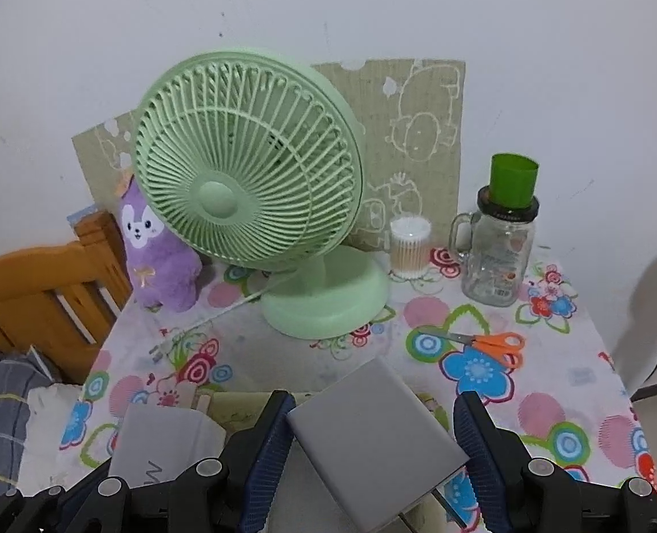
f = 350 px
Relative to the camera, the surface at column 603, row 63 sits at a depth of 0.32 m.
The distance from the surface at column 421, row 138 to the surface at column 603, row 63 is 0.31 m.
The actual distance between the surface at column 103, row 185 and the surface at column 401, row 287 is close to 0.52 m.
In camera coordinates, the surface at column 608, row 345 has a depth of 0.66 m.
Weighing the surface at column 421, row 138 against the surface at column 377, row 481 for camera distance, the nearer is the surface at column 377, row 481.
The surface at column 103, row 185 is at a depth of 0.50 m.
